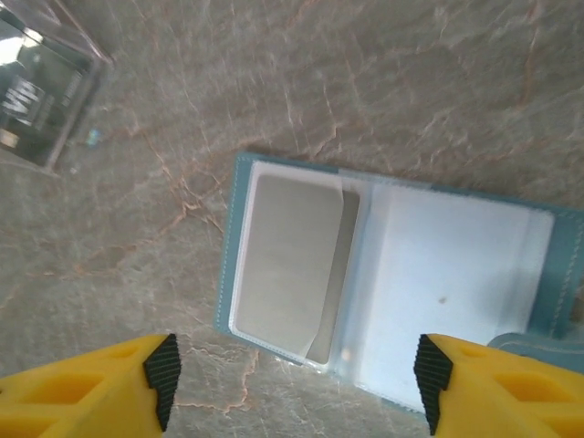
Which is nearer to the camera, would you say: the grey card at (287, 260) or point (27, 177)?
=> The grey card at (287, 260) is the nearer one.
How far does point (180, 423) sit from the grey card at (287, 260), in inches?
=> Estimated: 5.9 in.
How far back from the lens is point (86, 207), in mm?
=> Maybe 266 mm.
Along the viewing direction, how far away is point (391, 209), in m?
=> 0.156 m or so.
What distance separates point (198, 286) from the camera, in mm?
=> Maybe 220 mm.
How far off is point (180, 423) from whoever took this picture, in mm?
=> 237 mm, roughly.
